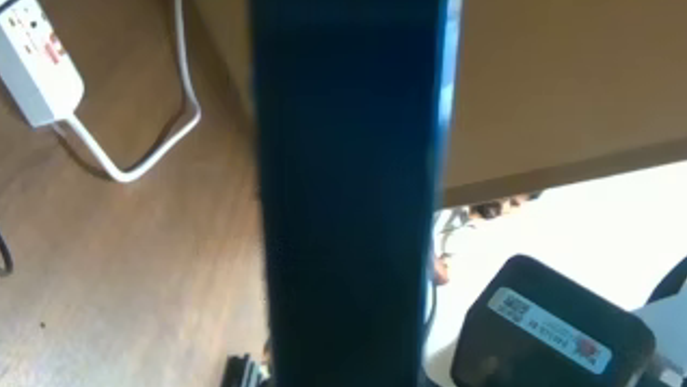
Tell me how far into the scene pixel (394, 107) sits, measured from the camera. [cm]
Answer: 5.0 centimetres
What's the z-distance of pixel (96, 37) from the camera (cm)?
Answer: 66.5 centimetres
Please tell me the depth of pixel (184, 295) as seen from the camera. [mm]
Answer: 715 millimetres
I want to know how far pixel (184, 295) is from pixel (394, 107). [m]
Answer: 0.693 metres
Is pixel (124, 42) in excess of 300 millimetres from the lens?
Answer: yes
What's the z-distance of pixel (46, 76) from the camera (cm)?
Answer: 53.7 centimetres
